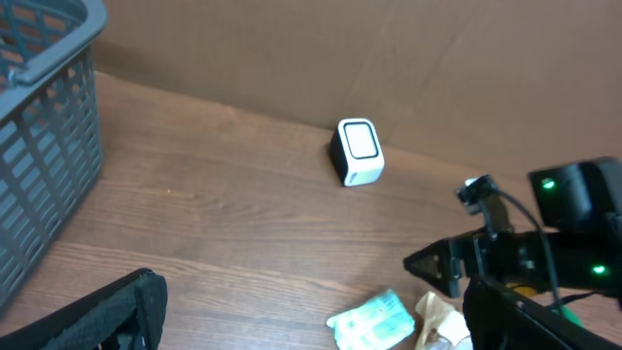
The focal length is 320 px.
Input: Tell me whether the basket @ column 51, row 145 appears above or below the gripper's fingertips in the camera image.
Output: In the camera image, the basket @ column 51, row 145 is above the gripper's fingertips.
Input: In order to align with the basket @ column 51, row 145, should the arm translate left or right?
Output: Going by the photo, left.
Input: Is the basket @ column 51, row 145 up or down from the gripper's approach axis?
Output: It's down in the gripper's frame.
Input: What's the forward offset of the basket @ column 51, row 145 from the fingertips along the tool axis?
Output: Something like 25.5 cm.
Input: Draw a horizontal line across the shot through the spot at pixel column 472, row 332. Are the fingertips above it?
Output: Yes.
